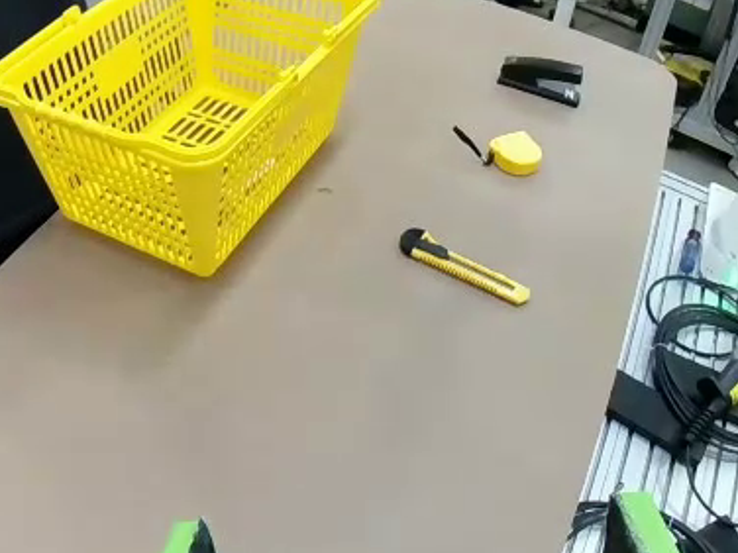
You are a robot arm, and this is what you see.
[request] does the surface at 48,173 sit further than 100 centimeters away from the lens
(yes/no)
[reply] no
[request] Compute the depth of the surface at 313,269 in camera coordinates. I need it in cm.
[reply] approx. 69.9 centimeters
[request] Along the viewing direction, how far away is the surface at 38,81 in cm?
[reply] approx. 60.9 centimeters
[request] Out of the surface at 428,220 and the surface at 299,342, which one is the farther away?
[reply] the surface at 428,220
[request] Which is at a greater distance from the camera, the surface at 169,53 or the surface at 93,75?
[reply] the surface at 169,53
